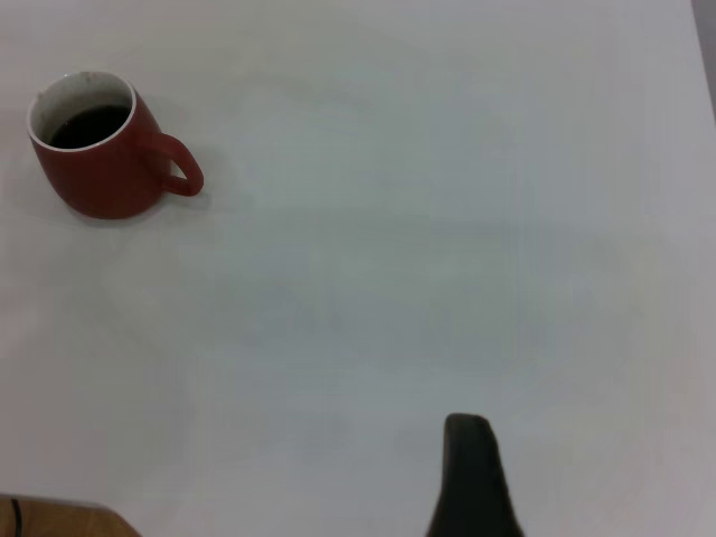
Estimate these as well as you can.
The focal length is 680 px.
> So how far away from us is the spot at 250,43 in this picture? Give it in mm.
670
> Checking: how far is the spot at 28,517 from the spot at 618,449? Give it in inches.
15.9
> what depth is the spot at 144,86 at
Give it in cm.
64.2
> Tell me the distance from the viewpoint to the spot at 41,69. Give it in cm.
65.2
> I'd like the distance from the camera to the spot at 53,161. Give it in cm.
51.1
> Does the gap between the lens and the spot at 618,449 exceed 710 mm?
no
